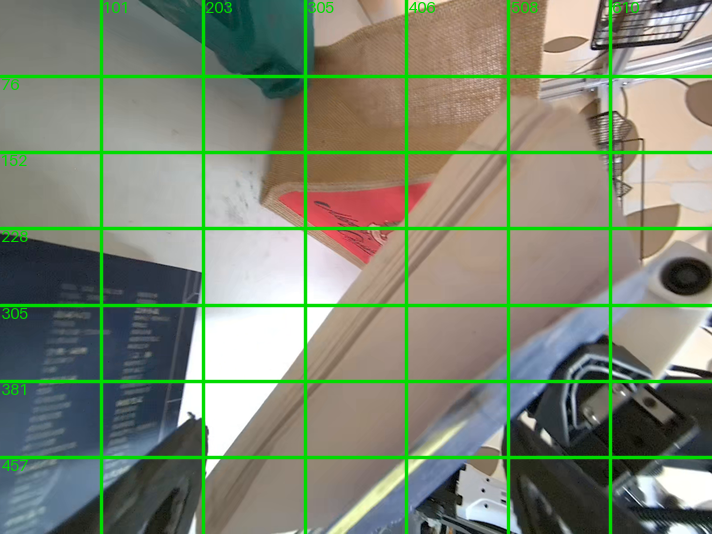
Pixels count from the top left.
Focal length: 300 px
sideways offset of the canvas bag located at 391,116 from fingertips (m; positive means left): -0.035
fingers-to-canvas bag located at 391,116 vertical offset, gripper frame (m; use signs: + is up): 0.079
